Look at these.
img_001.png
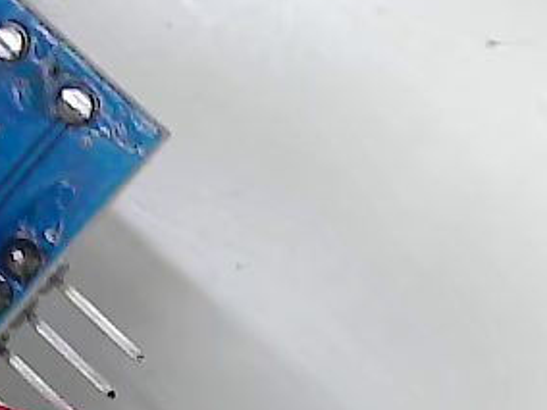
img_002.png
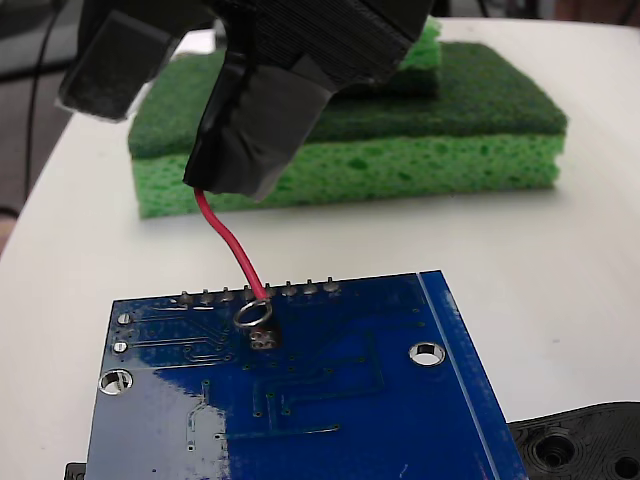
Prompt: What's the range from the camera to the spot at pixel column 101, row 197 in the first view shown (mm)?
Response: 110

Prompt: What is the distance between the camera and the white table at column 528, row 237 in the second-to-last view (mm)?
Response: 161

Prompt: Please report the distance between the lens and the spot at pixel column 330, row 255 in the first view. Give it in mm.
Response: 160

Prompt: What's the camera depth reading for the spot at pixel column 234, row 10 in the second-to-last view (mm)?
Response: 163

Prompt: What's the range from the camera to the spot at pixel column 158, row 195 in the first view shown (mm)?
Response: 161

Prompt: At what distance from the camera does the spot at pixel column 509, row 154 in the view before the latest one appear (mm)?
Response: 161

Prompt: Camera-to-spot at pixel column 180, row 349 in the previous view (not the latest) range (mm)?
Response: 159

